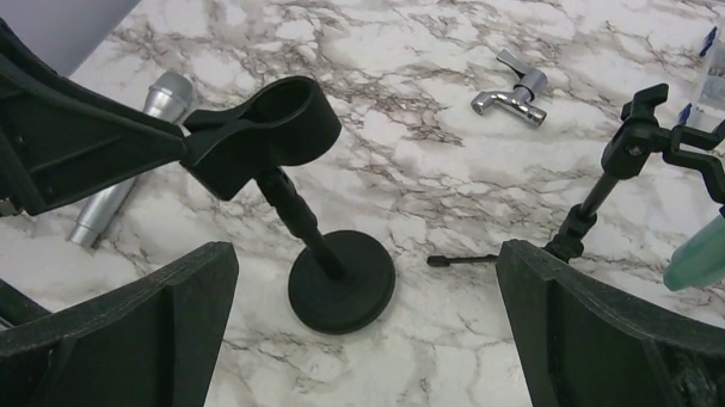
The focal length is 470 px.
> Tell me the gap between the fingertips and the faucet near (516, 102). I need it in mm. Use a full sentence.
The distance separating the faucet near (516, 102) from the fingertips is 439 mm.
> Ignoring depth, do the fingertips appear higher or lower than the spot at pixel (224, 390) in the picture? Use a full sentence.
In the picture, the fingertips appear higher than the spot at pixel (224, 390).
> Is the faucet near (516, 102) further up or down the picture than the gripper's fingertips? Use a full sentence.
The faucet near (516, 102) is further up in the picture.
